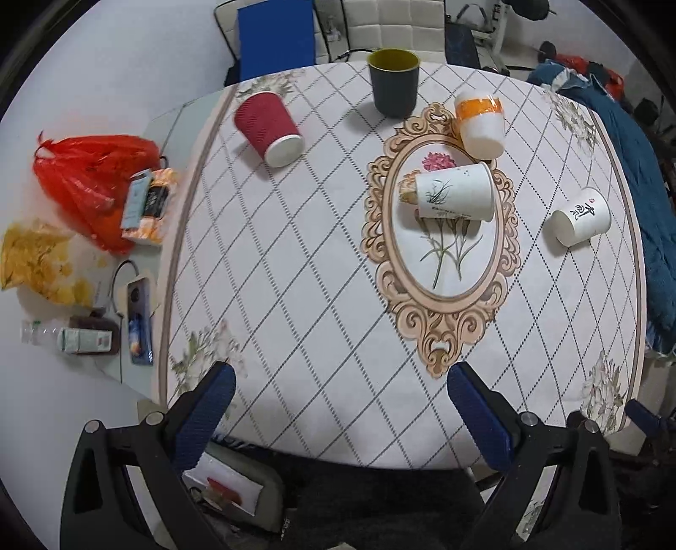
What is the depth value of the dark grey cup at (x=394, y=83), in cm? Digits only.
26.0
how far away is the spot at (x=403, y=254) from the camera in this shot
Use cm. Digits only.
31.0
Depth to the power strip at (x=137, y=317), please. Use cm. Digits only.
36.6
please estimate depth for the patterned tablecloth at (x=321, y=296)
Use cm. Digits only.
32.1
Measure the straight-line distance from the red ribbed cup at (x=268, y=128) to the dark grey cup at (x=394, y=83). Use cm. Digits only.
18.3
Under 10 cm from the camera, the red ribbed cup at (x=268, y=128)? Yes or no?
no
